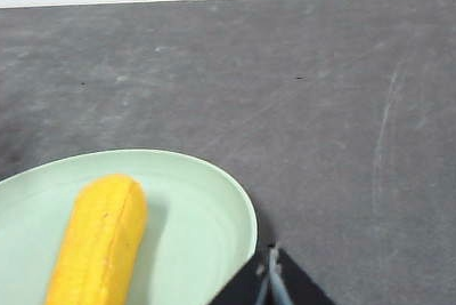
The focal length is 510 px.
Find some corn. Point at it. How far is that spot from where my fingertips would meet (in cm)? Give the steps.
Where the fingertips would meet: at (269, 262), depth ≈ 13.4 cm
Corn: at (96, 269), depth ≈ 25.1 cm
Forward = object depth − fingertip depth = 25.1 − 13.4 = 11.7 cm
Right of the fingertips ≈ -8.5 cm
Down from the fingertips ≈ 2.6 cm
Distance = √(forward² + right² + down²) = √(11.7² + (-8.5)² + 2.6²) = 14.7 cm
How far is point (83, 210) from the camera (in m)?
0.29
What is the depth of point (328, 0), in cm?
71.8
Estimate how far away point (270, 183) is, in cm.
36.5
